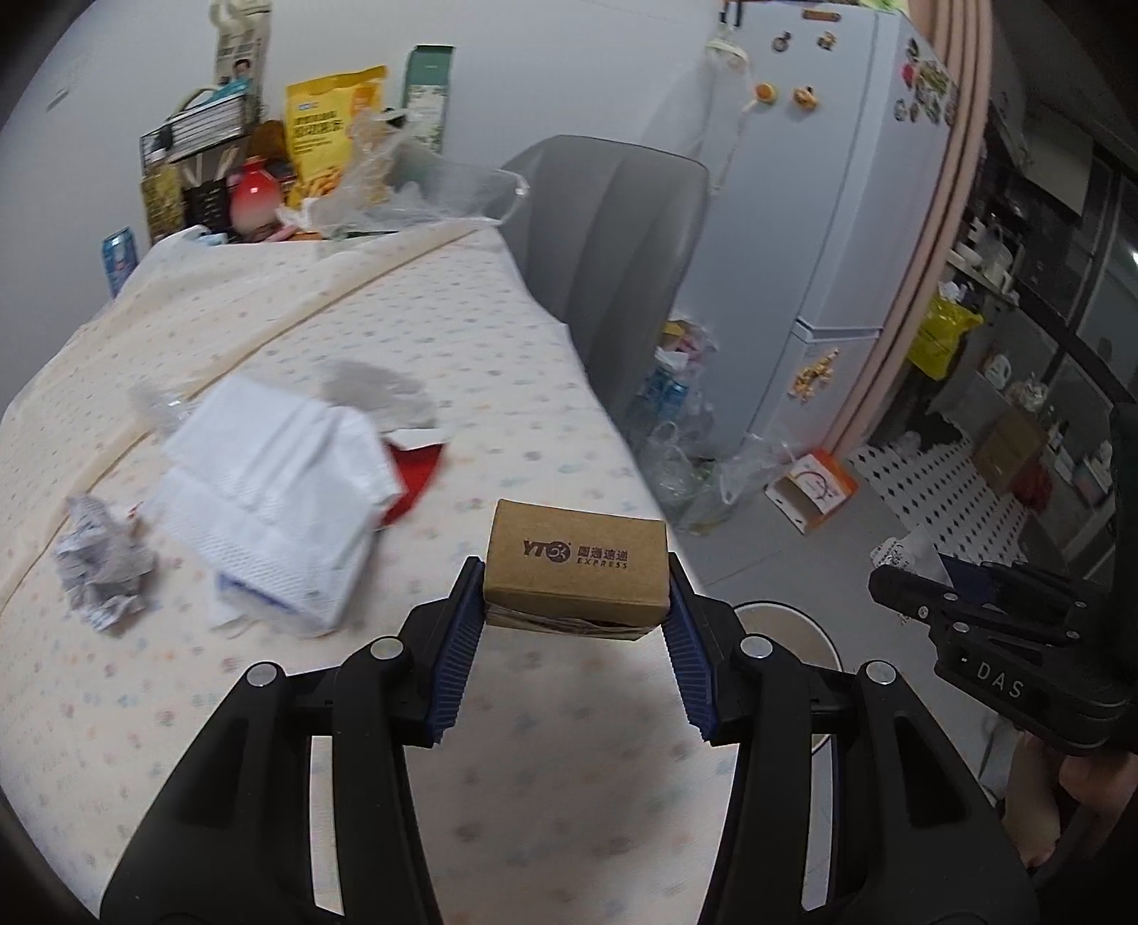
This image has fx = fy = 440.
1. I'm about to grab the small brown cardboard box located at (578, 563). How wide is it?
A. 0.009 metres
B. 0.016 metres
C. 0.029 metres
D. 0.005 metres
C. 0.029 metres
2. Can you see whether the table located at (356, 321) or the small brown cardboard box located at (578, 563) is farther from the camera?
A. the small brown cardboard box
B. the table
B. the table
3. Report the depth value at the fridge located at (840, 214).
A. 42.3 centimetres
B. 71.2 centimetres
B. 71.2 centimetres
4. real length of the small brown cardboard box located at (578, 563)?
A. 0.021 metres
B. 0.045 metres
B. 0.045 metres
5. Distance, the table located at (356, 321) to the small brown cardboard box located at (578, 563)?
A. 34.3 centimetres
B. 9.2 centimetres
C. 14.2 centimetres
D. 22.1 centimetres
A. 34.3 centimetres
